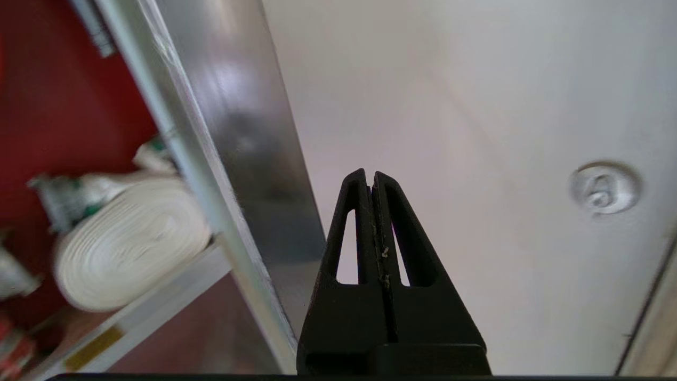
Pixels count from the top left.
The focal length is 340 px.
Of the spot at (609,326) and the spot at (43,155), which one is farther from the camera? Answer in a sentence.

Comparing the spot at (609,326) and the spot at (43,155), the more distant object is the spot at (43,155).

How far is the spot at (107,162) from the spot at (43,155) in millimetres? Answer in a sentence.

The segment joining the spot at (107,162) and the spot at (43,155) has a length of 94 mm.

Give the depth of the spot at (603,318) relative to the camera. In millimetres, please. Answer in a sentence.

Seen from the camera, the spot at (603,318) lies at a depth of 373 mm.

